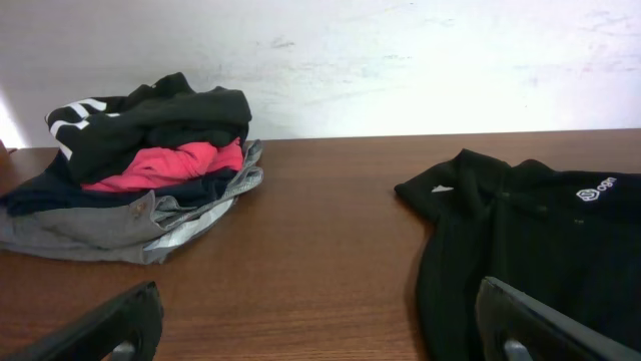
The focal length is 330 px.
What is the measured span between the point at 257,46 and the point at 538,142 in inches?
20.60

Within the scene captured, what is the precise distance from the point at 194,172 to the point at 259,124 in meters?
0.25

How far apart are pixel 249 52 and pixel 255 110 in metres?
0.10

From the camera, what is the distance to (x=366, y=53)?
0.55m

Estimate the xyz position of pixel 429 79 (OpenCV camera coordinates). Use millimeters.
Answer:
(191, -180, 576)

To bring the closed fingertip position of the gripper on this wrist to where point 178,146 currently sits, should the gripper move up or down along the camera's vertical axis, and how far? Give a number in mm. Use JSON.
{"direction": "up", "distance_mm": 74}

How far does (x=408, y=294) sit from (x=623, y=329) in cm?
17.0

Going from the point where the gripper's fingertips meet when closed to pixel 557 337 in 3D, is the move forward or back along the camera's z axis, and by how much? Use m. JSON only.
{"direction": "back", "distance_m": 0.032}

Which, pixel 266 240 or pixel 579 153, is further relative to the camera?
pixel 579 153

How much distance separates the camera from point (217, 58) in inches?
21.62

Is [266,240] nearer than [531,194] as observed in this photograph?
Yes

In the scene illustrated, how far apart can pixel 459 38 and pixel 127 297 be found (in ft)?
1.98

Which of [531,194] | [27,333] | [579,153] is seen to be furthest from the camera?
[579,153]

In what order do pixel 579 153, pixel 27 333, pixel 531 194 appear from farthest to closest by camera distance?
1. pixel 579 153
2. pixel 531 194
3. pixel 27 333

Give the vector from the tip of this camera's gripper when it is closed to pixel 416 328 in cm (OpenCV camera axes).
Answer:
(8.0, 9.0, 17.7)

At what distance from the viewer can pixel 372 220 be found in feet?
1.32

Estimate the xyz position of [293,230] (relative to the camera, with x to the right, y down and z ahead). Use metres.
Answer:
(-0.033, 0.058, 0.389)

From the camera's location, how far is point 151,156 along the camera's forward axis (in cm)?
36.8

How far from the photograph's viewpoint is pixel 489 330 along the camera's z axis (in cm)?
8.8

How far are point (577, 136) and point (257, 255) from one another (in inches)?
24.44

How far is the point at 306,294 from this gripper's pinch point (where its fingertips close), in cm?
22.3

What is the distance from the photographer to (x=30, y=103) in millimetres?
579

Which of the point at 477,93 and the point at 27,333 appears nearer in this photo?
the point at 27,333

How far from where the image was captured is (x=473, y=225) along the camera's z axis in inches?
14.95

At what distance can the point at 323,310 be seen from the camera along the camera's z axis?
290mm

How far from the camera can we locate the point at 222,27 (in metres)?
0.53

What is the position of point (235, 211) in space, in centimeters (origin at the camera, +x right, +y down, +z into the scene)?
(-11.2, 3.9, 42.5)
